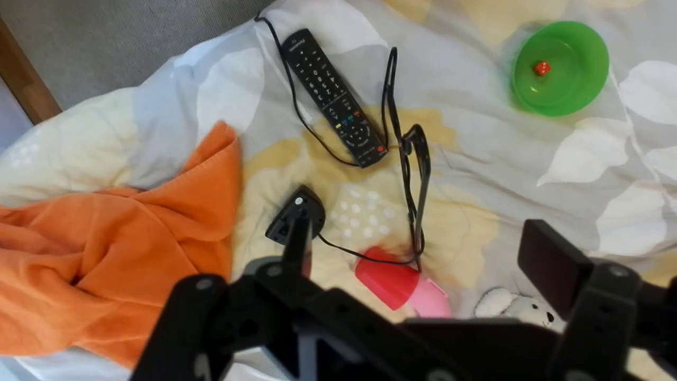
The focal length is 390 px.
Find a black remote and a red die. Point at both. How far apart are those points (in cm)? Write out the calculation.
Black remote: at (307, 59), depth ≈ 53.6 cm
Red die: at (541, 67), depth ≈ 52.3 cm
Difference in the image plane ≈ 31.8 cm
Depth difference = 53.6 − 52.3 = 1.3 cm
Distance = √(difference in the image plane² + depth difference²) = √(31.8² + 1.3²) = 31.8 cm
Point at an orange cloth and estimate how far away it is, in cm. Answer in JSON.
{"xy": [99, 249], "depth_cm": 54.8}
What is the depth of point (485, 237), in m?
0.61
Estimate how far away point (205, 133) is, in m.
0.58
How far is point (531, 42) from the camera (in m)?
0.52
